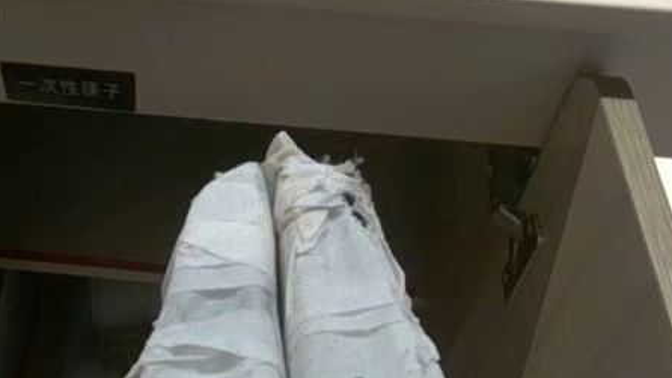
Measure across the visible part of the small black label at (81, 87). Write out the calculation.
Physical span ≈ 6.8 cm
Opposite edges: (3, 80), (134, 92)
Apparent span = √((134 − 3)² + (92 − 80)²) = 132 px
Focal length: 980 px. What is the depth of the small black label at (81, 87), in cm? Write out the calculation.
Depth = focal length × physical span / apparent span = 980 × 6.8 / 132 = 50.5 cm
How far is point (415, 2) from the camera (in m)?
0.42
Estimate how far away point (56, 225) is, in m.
0.87
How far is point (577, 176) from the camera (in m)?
0.47
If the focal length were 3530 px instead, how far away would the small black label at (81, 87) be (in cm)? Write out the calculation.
Depth = focal length × physical span / apparent span = 3530 × 6.8 / 132 = 181.8 cm
